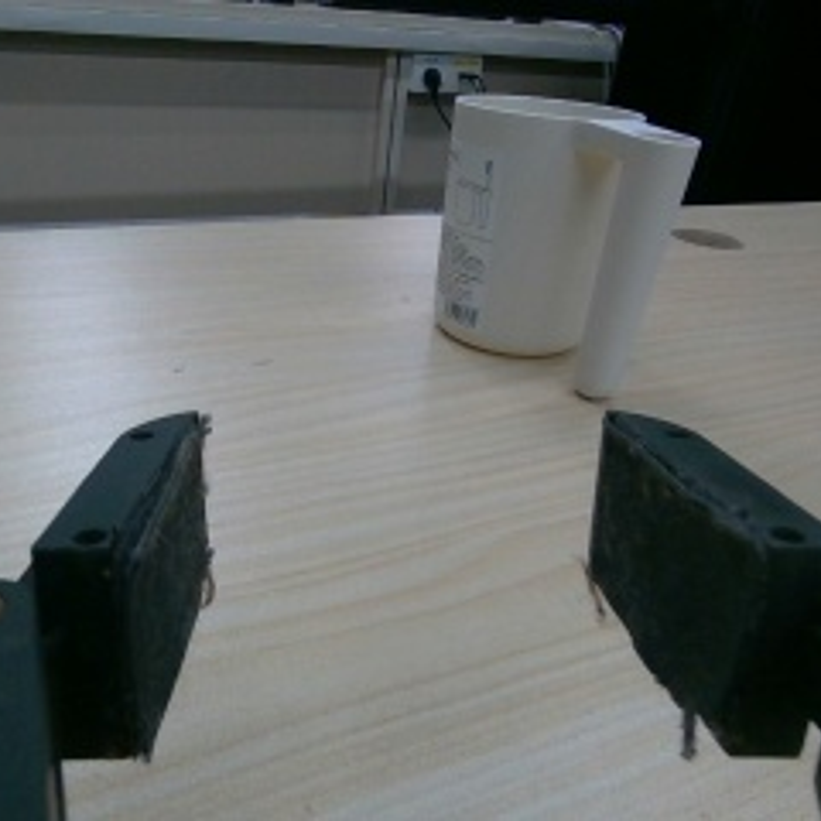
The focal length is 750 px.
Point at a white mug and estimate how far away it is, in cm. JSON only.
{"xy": [566, 172], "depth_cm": 27.3}
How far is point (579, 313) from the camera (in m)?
0.307
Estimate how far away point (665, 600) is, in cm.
8.6
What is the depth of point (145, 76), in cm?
141.6
